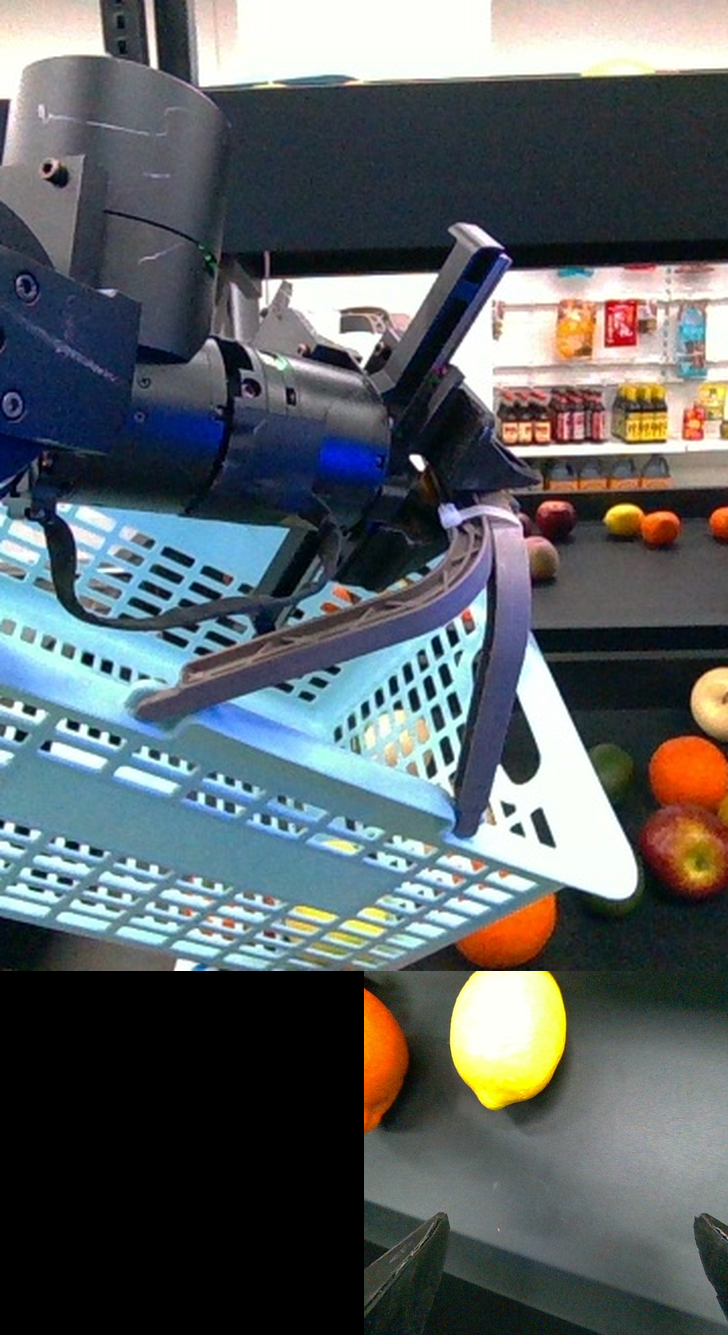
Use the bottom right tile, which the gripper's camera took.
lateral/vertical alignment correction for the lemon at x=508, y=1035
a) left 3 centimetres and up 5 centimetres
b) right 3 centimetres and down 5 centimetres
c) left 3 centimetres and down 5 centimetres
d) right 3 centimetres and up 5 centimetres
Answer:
a)
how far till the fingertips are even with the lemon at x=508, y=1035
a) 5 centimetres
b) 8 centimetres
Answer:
b)
